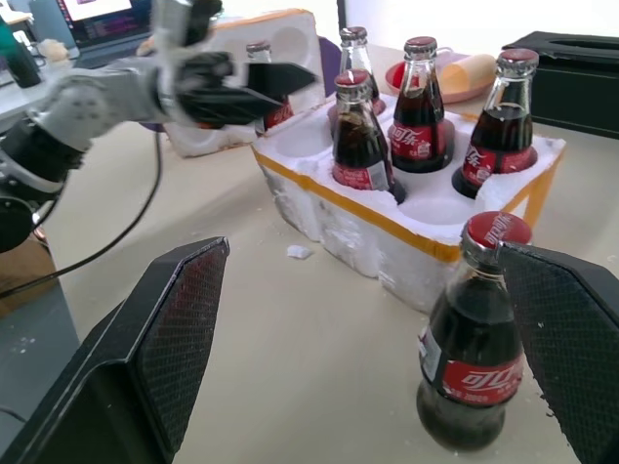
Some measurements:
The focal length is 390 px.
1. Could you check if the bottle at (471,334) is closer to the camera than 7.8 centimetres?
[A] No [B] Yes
A
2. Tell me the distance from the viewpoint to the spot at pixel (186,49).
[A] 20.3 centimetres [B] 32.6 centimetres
B
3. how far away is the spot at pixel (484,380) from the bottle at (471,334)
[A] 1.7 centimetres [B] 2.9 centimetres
B
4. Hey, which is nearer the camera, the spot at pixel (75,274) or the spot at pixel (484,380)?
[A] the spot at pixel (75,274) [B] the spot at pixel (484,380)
B
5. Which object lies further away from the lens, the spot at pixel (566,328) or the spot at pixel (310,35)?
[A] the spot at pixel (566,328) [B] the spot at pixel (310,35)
B
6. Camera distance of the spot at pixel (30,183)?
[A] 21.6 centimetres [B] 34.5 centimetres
B
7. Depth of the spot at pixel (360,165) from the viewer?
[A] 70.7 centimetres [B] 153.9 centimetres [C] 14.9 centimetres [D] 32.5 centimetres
D
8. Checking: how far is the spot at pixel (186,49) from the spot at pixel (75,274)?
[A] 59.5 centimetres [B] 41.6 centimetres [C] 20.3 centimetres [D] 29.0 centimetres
D
